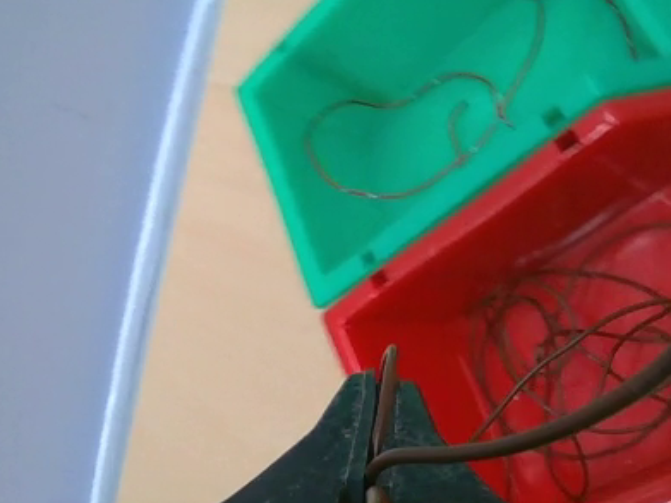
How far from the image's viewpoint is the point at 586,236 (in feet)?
0.916

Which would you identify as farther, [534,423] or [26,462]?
[26,462]

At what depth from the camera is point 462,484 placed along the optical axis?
3.26 inches

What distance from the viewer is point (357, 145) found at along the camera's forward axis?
355 mm

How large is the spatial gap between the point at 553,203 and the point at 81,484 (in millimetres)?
451

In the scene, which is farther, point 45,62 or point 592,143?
point 45,62

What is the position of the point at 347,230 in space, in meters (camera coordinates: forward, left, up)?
(0.307, -0.006, 0.009)

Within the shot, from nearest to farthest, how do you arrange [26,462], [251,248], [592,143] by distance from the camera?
[592,143] < [251,248] < [26,462]

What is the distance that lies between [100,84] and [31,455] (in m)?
0.267

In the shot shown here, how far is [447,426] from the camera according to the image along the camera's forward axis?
27.5 cm

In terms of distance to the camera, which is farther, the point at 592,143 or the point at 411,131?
the point at 411,131

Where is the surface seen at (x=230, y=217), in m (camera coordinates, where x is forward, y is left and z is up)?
(0.451, 0.067, 0.021)

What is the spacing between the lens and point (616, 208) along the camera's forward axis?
26.6 centimetres

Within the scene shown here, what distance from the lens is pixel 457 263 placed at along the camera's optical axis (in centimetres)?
25.8

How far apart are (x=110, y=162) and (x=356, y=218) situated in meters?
0.243

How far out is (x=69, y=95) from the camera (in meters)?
0.461

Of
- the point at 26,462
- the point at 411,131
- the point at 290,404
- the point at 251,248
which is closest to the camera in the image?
the point at 411,131

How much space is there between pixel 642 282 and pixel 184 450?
12.94 inches

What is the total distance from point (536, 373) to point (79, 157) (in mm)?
339

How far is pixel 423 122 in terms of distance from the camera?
13.68 inches

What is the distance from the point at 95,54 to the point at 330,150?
21.4cm

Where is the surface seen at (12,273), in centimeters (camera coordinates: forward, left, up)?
(46.2, 20.9, -1.6)

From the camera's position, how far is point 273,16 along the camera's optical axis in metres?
0.440
